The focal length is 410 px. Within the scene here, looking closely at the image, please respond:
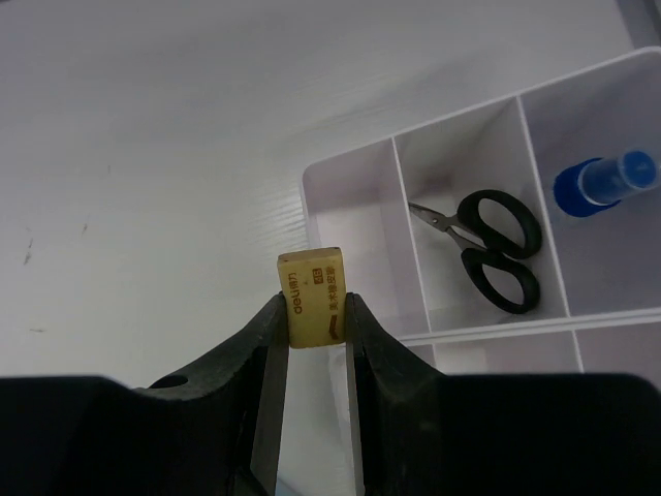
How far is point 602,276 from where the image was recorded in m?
0.179

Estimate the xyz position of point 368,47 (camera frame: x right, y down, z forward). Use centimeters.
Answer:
(2.5, -14.5, 28.8)

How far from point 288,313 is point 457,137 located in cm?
12.3

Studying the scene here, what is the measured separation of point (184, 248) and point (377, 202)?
0.443ft

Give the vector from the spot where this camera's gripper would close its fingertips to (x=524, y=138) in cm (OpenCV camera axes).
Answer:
(8.4, -6.5, 1.8)

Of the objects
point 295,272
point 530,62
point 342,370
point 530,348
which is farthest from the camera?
point 530,62

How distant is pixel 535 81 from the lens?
0.929 ft

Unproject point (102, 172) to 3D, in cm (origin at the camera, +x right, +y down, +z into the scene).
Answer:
(-16.2, -5.5, 28.5)

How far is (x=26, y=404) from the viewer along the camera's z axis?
33mm

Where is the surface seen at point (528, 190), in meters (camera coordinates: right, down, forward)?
(0.082, -0.025, 0.169)

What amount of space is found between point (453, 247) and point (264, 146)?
146mm

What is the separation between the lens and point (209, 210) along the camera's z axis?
280mm

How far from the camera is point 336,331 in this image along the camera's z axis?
14.3cm

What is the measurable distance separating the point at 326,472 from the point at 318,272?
18.6 centimetres

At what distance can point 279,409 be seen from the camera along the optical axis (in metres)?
0.117

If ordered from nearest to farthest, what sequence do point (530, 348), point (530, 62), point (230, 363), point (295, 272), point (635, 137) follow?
point (230, 363)
point (295, 272)
point (635, 137)
point (530, 348)
point (530, 62)

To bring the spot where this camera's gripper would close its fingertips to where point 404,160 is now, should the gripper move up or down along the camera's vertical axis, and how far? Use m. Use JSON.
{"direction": "up", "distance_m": 0.069}

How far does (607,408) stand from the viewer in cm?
3.2

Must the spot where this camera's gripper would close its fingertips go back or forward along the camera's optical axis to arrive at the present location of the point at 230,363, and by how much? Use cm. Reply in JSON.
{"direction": "back", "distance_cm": 6.3}

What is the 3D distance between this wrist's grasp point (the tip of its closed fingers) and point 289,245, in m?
0.132

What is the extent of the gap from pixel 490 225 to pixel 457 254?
2.97 inches

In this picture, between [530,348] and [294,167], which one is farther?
[294,167]

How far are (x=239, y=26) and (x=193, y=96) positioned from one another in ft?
0.200

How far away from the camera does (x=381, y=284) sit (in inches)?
10.66

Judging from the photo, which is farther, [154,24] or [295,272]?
[154,24]

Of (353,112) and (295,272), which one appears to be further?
(353,112)

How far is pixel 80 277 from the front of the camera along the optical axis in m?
0.278
